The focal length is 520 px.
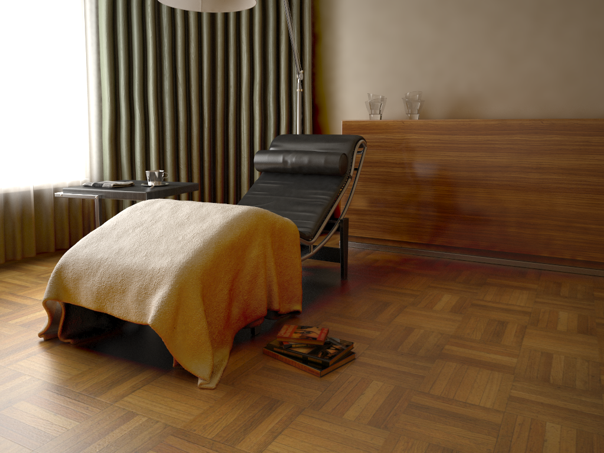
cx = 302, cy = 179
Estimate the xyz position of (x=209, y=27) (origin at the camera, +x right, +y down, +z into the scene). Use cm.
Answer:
(-66, -109, 374)

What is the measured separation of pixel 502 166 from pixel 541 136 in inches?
10.8

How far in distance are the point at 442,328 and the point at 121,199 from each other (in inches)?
64.2

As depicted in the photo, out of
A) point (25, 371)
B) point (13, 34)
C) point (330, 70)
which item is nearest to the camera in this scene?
point (25, 371)

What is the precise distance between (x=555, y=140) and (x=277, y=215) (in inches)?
70.7

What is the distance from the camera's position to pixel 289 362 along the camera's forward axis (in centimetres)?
183

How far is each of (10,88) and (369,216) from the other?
2.37m

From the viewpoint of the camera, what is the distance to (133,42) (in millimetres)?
3587

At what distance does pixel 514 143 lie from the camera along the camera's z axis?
3.13 meters

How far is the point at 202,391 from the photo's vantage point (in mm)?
1646

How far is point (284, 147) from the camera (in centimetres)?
318

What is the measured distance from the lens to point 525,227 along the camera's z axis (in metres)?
3.14

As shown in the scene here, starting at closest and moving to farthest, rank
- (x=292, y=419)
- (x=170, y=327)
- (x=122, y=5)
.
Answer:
(x=292, y=419) → (x=170, y=327) → (x=122, y=5)

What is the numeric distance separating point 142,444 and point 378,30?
129 inches

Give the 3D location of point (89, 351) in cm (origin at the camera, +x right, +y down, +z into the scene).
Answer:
(-79, 64, 194)

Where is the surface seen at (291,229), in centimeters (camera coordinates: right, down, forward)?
(-5, 22, 233)

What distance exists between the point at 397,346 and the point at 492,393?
0.43 metres

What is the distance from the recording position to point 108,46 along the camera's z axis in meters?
3.53

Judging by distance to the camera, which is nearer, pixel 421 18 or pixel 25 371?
pixel 25 371

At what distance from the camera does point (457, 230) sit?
3328mm

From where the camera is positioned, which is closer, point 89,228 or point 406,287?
point 406,287

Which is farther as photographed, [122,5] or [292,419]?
[122,5]

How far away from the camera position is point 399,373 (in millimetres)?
1777
